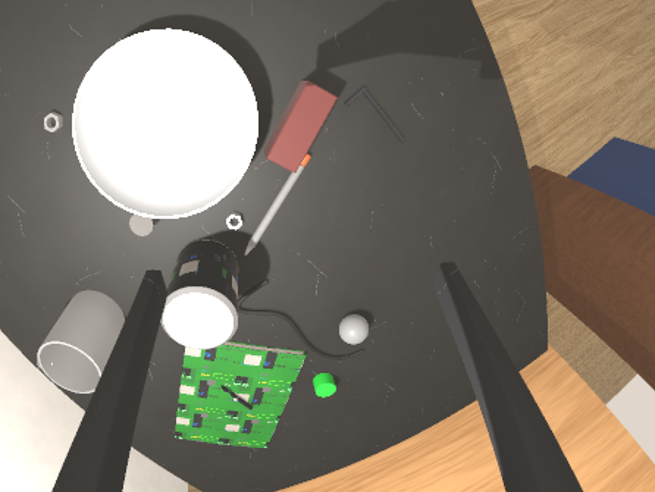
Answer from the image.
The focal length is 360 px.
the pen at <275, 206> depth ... 0.38 m
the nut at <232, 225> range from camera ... 0.38 m
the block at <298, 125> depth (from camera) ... 0.31 m
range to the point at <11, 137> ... 0.28 m
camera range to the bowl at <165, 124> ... 0.32 m
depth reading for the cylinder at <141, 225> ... 0.34 m
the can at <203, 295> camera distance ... 0.30 m
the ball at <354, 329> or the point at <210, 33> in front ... the point at <210, 33>
